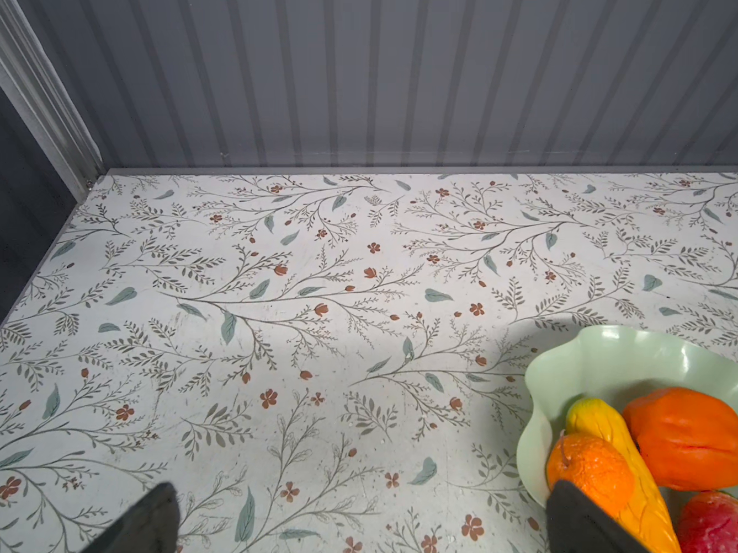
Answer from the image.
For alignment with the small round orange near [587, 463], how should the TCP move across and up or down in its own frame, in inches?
right: 6.2, then down: 5.0

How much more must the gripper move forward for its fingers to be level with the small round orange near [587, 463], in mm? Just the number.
116

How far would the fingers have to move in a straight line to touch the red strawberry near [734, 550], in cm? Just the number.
30.2

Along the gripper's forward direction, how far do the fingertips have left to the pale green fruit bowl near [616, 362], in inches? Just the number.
8.0

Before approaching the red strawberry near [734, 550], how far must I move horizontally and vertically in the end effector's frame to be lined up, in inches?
right: 9.6, then down: 6.3

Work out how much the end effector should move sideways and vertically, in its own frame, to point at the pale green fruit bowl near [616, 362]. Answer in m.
right: 0.230, then down: 0.114

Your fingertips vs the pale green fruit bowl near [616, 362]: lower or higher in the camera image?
lower

